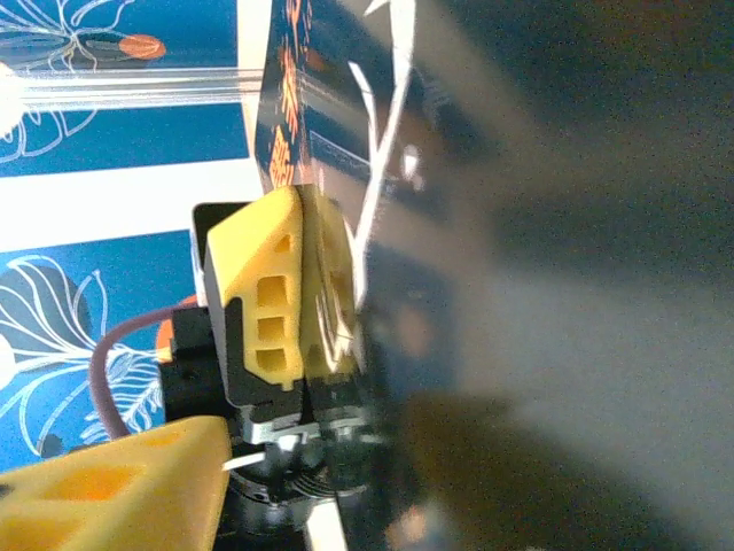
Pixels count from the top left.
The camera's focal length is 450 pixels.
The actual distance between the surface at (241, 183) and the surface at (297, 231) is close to 66.3 cm.
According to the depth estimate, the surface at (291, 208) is 13.4 cm from the camera.
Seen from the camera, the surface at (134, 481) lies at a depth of 6.6 cm.
